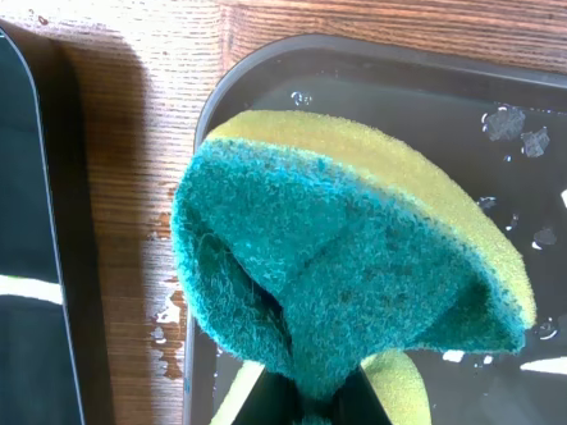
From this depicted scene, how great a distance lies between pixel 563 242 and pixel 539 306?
0.04 m

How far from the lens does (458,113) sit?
0.554 feet

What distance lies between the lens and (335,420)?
0.07 meters

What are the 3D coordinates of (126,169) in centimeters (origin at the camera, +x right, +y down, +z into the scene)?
(-6.8, -1.8, 18.5)

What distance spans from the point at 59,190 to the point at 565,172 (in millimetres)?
209

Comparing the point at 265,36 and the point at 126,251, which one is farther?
the point at 126,251

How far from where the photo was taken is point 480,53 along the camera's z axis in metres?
0.16

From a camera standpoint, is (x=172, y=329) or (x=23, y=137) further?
(x=172, y=329)

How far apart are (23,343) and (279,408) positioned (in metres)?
0.20

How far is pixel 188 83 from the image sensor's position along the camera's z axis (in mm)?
173

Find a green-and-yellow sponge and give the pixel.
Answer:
(341, 270)

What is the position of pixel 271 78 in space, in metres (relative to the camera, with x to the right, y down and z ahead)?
(-0.004, -0.051, 0.161)

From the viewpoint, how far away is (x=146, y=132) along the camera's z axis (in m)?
0.18

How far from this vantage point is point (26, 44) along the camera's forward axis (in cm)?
14.4

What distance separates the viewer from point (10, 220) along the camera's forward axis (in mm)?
193

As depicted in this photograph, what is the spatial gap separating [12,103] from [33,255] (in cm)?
6.8

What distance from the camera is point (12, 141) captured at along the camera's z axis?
0.592 ft

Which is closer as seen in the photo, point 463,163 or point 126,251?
point 463,163
